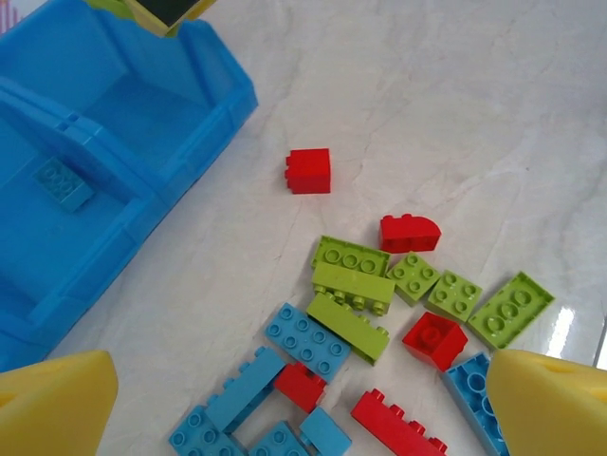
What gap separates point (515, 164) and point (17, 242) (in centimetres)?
51.5

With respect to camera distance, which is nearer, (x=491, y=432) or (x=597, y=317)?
(x=491, y=432)

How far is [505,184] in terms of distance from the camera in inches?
13.85

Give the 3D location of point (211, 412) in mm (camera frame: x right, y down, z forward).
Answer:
(-61, 129, 261)

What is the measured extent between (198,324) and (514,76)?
1.402 feet

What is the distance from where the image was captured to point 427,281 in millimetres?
297

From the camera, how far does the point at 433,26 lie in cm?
47.3

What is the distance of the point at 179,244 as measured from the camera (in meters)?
0.366

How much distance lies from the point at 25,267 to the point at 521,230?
18.80 inches

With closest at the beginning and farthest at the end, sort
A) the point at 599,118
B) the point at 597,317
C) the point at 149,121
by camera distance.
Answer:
the point at 597,317, the point at 599,118, the point at 149,121

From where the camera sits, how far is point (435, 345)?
0.860 feet

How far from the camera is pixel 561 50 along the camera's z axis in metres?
0.425

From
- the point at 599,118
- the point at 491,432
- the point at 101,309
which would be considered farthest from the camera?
the point at 599,118

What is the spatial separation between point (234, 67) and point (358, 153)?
152 millimetres

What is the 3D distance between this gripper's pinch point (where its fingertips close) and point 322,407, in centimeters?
21.4

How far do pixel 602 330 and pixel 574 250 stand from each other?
6.7 centimetres

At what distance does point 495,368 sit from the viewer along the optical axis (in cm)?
9.1

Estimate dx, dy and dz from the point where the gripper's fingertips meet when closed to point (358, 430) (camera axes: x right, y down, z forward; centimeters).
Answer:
(4.3, 11.2, 17.8)

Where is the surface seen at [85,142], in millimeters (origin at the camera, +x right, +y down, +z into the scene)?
(-167, -68, 291)

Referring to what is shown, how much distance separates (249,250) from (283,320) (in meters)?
0.083

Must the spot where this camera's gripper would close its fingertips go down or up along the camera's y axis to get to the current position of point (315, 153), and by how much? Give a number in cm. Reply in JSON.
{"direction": "up", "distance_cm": 10.8}

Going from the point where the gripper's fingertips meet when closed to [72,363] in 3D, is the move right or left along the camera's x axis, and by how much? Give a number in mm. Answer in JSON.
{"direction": "left", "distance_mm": 50}

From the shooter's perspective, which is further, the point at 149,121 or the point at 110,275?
the point at 149,121

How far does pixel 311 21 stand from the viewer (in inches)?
20.08

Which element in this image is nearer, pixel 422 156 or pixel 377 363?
pixel 377 363

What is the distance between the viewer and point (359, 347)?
0.883 feet

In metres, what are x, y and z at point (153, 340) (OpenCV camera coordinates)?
(-0.126, 0.097, 0.323)
